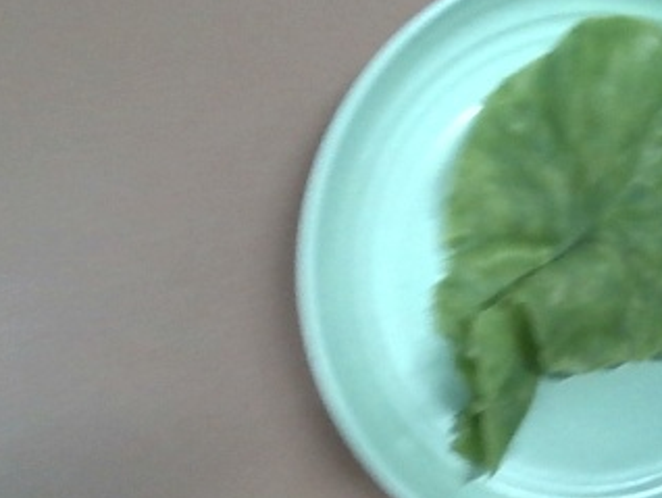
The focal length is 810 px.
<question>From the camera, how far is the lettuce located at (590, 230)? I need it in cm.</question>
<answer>26.3</answer>
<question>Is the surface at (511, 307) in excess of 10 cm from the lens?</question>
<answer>Yep.</answer>
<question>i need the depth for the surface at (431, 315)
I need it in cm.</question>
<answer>26.7</answer>
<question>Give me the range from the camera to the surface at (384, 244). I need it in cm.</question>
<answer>26.6</answer>
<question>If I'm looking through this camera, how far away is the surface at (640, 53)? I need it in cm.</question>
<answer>25.4</answer>
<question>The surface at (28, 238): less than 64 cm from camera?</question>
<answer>Yep.</answer>
